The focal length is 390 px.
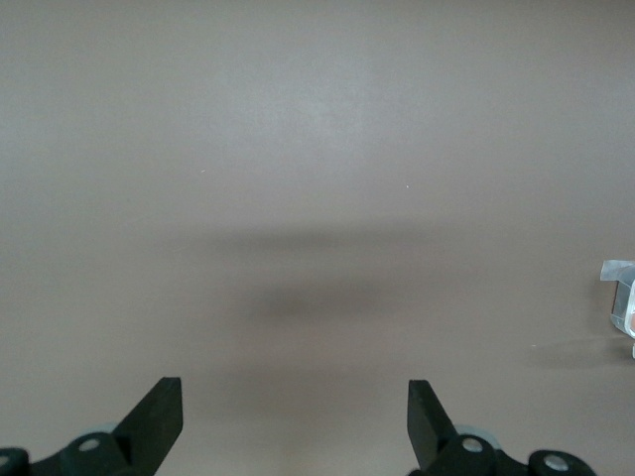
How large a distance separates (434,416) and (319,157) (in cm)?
42.9

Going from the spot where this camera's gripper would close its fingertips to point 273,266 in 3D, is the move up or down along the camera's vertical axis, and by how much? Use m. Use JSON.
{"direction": "up", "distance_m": 0.029}

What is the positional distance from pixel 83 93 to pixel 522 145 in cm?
58.2

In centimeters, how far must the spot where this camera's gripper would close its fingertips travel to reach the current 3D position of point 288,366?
42.6

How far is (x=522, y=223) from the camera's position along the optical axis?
1.754 feet

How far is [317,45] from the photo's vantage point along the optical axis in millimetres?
487

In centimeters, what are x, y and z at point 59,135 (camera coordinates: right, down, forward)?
(-34.5, -14.1, 50.3)

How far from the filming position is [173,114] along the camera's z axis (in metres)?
0.500

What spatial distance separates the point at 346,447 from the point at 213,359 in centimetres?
25.0

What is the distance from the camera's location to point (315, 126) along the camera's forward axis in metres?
0.506

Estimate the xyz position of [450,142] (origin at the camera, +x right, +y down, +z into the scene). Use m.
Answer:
(0.174, -0.134, 0.512)

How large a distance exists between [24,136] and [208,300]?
12.80 inches

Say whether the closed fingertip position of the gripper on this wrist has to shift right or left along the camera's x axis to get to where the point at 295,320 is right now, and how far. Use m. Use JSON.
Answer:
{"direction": "left", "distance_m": 0.026}

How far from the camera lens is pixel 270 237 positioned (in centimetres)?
53.3

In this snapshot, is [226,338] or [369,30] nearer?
[369,30]

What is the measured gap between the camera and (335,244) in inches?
21.13

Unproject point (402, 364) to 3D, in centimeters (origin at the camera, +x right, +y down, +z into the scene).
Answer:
(12.2, 18.2, 57.3)

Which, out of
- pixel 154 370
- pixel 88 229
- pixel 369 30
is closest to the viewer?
pixel 369 30

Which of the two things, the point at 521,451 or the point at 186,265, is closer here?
the point at 186,265

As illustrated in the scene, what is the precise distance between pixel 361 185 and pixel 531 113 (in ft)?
0.800

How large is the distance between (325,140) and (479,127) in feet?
0.674

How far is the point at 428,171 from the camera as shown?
0.519m

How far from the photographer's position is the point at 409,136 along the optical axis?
0.510 metres

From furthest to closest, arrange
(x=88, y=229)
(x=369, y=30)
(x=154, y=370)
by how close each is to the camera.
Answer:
1. (x=154, y=370)
2. (x=88, y=229)
3. (x=369, y=30)

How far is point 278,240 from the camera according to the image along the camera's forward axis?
534 millimetres

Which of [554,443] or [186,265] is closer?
[186,265]

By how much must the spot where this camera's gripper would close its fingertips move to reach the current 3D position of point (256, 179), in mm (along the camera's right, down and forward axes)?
(-76, -146, 354)
